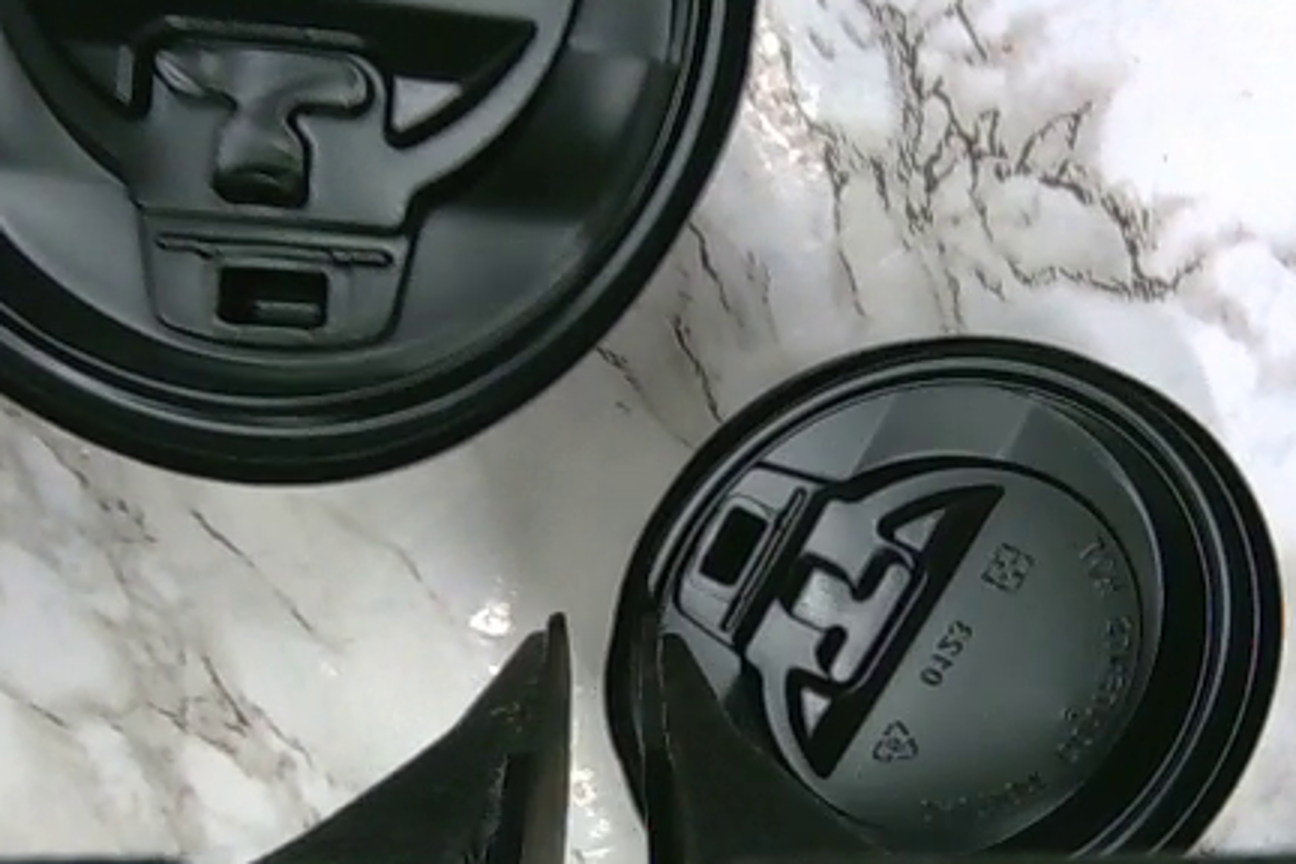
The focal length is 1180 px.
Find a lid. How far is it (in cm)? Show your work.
Pixel: (961, 571)
Opposite edges: (646, 531), (1275, 657)
Apparent size = √((1275 − 646)² + (657 − 531)²) = 641 px
Actual size ≈ 9.9 cm
Distance from the camera = focal length × actual size ÷ apparent size = 1180 × 9.9 ÷ 641 = 18.2 cm
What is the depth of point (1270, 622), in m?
0.18
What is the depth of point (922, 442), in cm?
17.5
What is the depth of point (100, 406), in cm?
10.7
